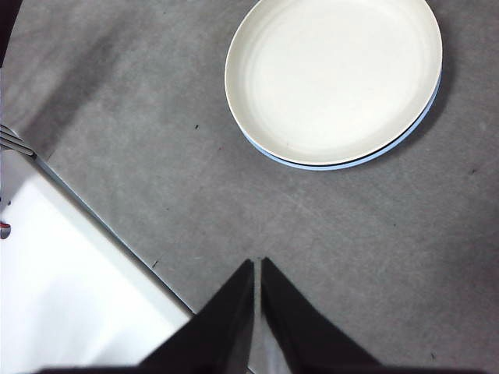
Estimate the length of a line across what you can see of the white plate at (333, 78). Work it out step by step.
Physical span ≈ 19.8 cm
Opposite edges: (224, 85), (439, 85)
Apparent span = 439 − 224 = 215 px
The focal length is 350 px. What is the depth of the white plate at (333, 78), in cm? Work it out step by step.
Distance from the camera = focal length × physical span / apparent span = 350 × 19.8 / 215 = 32.2 cm
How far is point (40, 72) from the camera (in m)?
0.511
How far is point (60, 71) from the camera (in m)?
0.498
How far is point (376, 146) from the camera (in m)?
0.300
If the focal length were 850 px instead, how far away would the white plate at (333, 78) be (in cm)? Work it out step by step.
Distance from the camera = focal length × physical span / apparent span = 850 × 19.8 / 215 = 78.3 cm
